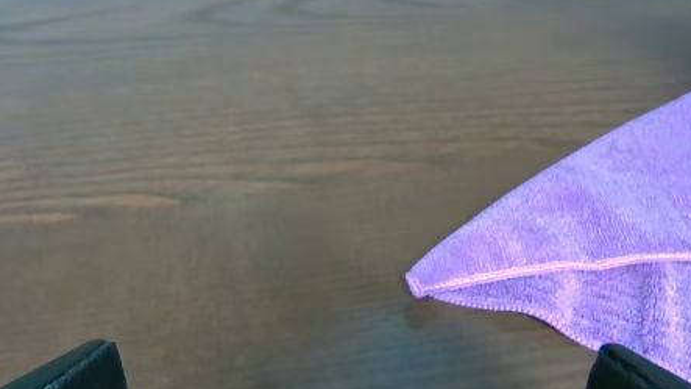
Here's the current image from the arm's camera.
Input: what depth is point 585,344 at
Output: 243 mm
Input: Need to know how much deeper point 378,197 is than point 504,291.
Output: 53 mm
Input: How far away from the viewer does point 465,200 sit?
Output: 312 mm
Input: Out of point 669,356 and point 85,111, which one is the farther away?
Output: point 85,111
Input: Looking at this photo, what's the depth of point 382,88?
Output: 397 mm
